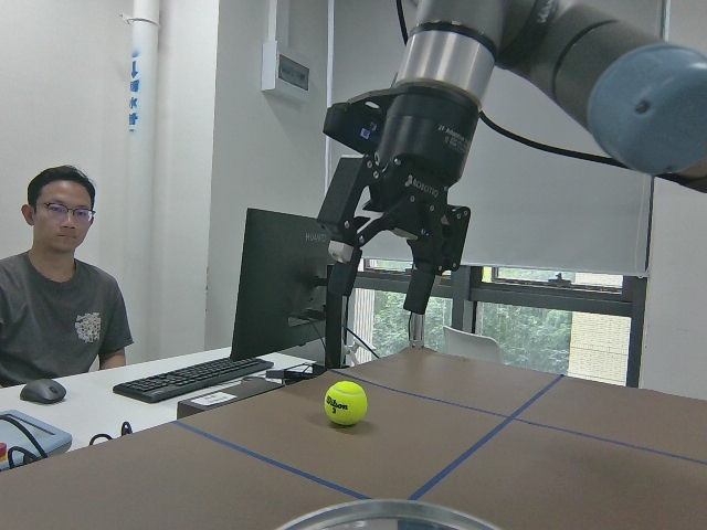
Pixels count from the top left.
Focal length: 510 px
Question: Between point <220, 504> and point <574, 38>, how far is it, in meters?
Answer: Approx. 0.55 m.

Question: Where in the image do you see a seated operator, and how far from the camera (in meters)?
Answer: <61, 287>, 1.57 m

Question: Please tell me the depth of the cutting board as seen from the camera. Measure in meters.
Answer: Not in this picture.

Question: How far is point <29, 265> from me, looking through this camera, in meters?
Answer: Approx. 1.54 m.

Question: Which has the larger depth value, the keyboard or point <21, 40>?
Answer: Point <21, 40>.

